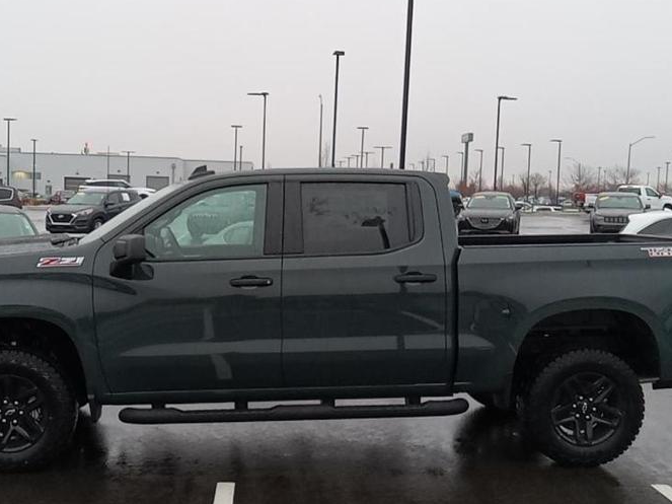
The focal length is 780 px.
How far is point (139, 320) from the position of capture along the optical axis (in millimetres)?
4884

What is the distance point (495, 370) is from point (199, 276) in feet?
6.75

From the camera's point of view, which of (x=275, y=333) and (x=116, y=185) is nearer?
(x=275, y=333)

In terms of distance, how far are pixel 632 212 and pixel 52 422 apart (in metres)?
27.4

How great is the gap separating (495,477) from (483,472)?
0.35ft

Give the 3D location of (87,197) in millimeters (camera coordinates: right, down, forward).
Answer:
(-9145, -2020, 28472)

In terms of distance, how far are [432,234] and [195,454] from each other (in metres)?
2.30

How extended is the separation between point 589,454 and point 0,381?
13.1ft

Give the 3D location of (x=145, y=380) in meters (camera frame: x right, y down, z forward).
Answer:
(-1.22, 0.83, 4.93)

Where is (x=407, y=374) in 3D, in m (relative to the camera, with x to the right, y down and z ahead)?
(0.47, 0.81, 5.17)

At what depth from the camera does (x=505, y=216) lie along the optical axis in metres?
25.0

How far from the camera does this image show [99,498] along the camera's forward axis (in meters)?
4.68

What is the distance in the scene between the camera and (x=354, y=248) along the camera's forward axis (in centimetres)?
518

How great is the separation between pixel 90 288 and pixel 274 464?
1753mm

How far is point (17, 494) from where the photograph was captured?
470cm

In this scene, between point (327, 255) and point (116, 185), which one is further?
point (116, 185)

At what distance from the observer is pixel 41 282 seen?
484 cm

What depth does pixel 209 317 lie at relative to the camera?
4924 mm

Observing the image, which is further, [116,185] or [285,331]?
[116,185]

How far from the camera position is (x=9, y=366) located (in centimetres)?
489

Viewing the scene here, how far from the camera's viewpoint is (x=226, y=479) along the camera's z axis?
5.06m
